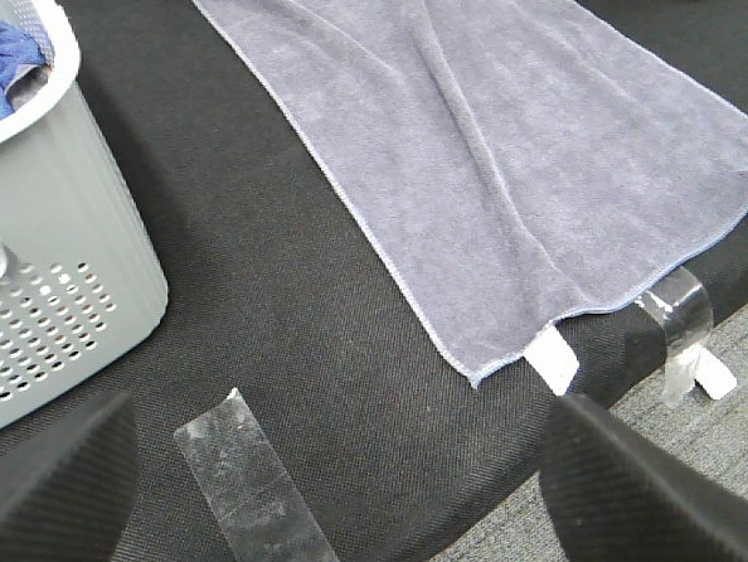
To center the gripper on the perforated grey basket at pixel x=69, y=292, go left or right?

Looks like left.

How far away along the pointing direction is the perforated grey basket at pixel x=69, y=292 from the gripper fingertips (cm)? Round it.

Looks like 19 centimeters.

